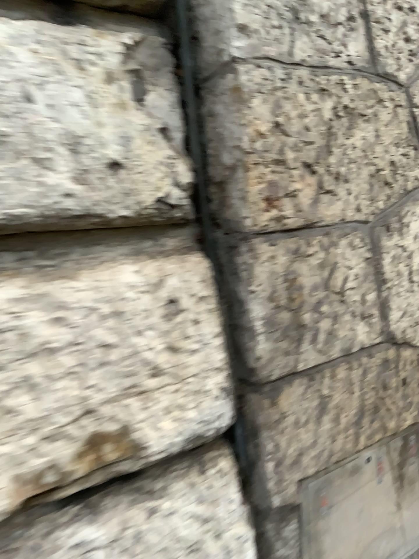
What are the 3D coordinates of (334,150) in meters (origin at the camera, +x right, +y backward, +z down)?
(0.27, -1.01, -0.26)

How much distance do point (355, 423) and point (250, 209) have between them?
585 millimetres

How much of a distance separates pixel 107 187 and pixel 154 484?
0.57 meters

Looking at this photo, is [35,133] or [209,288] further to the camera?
[209,288]

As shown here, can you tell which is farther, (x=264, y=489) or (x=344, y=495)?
(x=344, y=495)

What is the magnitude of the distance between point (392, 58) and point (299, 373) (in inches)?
29.5

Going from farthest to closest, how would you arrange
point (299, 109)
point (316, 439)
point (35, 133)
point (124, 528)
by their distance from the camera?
point (316, 439) > point (299, 109) > point (124, 528) > point (35, 133)

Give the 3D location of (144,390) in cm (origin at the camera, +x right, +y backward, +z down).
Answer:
(-12, -84, 21)

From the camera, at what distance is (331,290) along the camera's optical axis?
3.38 ft

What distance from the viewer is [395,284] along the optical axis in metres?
1.14

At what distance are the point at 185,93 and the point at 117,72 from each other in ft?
0.52

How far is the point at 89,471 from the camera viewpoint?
0.80 metres

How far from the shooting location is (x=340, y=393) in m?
1.07

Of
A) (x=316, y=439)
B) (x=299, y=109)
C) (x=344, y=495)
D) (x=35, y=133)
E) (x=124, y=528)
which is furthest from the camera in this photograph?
(x=344, y=495)

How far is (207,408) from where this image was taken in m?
0.91

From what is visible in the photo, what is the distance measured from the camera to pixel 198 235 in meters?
0.97

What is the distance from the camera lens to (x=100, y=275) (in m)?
0.81

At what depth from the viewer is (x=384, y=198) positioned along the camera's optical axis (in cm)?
110

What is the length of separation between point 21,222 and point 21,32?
0.31 meters

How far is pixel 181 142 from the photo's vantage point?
948 millimetres

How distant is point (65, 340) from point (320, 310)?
1.78ft

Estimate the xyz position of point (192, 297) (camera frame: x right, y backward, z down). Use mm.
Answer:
(-32, -895, 45)

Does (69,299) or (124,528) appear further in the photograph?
(124,528)
